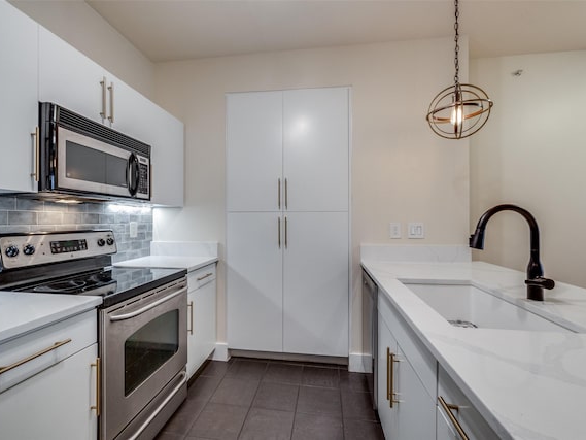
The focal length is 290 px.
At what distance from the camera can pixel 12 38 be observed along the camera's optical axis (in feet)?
3.61

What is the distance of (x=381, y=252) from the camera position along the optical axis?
2329 millimetres

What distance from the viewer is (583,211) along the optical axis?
2.45m

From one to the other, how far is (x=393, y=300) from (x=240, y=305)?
1.56 meters

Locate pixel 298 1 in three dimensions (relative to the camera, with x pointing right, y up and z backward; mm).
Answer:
(30, 1409, -1881)

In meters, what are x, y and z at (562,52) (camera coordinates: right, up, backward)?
(2.20, 1.37, -2.47)

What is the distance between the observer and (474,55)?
251 cm

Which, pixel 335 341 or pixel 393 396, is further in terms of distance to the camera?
pixel 335 341

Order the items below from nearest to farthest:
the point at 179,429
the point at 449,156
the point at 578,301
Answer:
the point at 578,301, the point at 179,429, the point at 449,156

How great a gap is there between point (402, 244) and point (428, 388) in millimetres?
1506

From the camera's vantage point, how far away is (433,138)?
2.31 meters

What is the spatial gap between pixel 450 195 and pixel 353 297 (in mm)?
1098

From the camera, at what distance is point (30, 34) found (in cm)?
117

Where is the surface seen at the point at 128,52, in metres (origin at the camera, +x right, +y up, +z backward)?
(-1.31, 1.33, -2.25)

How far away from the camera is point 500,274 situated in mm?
1809

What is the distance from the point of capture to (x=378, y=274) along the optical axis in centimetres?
179

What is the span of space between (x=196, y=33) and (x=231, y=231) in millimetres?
1565

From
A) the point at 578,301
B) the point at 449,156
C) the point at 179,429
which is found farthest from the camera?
the point at 449,156

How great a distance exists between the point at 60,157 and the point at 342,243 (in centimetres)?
188

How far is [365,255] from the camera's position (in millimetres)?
2340

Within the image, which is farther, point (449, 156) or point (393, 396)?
point (449, 156)

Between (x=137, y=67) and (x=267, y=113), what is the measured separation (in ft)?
3.72

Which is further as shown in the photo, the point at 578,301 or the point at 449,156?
the point at 449,156
